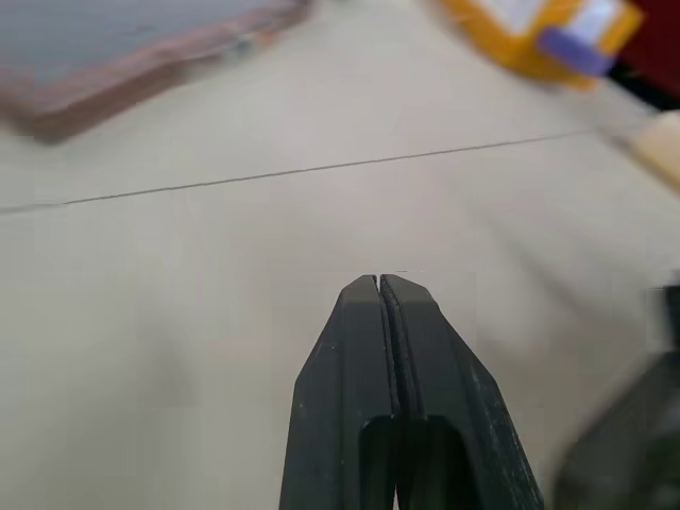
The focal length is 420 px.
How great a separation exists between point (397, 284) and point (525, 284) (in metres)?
0.182

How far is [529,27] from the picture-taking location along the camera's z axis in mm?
468

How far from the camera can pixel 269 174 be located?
23.5 cm

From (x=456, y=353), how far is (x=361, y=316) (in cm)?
1.7

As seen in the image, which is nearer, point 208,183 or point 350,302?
point 350,302

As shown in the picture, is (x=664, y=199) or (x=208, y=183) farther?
(x=664, y=199)

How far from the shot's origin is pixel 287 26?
1.197 feet

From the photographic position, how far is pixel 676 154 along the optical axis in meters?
0.444

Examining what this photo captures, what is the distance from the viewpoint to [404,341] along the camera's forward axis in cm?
6.9

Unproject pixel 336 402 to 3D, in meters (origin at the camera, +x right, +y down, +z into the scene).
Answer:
(0.000, 0.021, 0.060)

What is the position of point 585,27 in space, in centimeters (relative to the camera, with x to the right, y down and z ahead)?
(28.7, -26.7, 48.1)

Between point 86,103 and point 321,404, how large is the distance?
8.61 inches

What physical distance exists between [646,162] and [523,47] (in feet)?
0.624

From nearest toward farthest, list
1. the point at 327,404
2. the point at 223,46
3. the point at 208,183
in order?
the point at 327,404 → the point at 208,183 → the point at 223,46

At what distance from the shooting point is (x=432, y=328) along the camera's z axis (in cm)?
7.2

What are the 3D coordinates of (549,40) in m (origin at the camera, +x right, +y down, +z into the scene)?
(0.242, -0.249, 0.477)

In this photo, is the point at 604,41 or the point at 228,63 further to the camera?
the point at 604,41

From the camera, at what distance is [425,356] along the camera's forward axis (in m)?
0.066

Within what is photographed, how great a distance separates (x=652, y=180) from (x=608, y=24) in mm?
193

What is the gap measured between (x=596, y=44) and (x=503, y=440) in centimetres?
59.0

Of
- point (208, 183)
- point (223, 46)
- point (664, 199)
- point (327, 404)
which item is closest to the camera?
point (327, 404)

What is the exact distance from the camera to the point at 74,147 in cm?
20.0

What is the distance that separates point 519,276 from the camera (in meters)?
0.245
